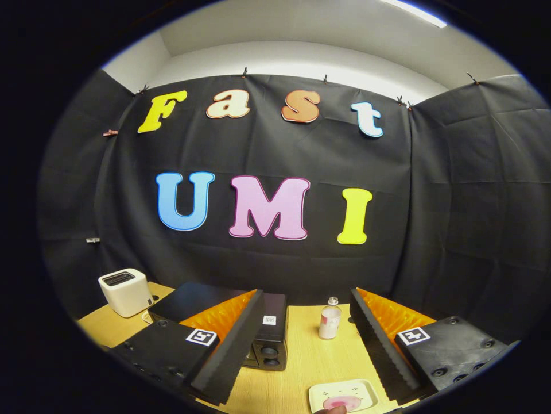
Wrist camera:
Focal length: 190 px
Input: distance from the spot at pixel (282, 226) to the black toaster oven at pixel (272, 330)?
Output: 22.6 inches.
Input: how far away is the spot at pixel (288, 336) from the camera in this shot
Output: 19.1 inches.
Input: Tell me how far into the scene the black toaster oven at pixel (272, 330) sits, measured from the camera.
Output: 12.6 inches.
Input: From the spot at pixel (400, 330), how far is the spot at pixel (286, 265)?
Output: 32.6 inches.
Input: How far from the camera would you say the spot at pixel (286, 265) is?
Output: 33.4 inches.
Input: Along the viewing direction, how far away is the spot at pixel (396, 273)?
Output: 33.7 inches.
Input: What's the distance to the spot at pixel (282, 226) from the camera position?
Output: 33.6 inches.
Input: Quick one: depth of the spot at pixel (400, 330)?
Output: 2.3 inches.
